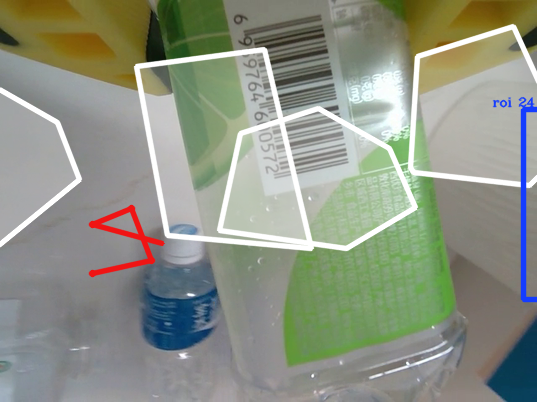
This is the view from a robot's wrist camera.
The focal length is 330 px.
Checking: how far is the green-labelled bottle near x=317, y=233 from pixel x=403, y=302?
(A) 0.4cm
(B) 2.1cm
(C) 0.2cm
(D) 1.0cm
(B) 2.1cm
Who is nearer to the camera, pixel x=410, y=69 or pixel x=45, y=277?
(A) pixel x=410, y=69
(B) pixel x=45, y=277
(A) pixel x=410, y=69
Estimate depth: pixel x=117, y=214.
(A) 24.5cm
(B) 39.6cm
(A) 24.5cm
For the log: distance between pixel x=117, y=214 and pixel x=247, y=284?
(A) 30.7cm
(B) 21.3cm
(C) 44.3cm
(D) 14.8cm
(B) 21.3cm
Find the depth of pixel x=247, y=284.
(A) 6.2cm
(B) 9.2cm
(A) 6.2cm
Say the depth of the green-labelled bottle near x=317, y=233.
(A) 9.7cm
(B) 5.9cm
(B) 5.9cm
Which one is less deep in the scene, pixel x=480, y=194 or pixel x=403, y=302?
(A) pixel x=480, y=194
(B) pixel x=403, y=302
(B) pixel x=403, y=302
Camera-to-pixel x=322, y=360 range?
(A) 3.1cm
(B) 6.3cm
(B) 6.3cm
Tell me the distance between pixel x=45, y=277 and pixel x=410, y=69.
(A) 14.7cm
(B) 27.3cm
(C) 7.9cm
(B) 27.3cm
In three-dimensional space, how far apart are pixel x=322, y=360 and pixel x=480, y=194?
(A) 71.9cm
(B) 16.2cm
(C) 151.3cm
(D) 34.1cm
(D) 34.1cm
